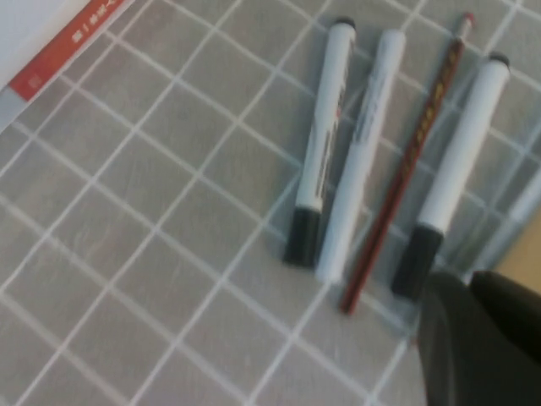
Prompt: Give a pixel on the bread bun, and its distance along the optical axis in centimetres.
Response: No bread bun in view

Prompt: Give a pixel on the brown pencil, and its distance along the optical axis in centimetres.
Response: (406, 169), 28.5 cm

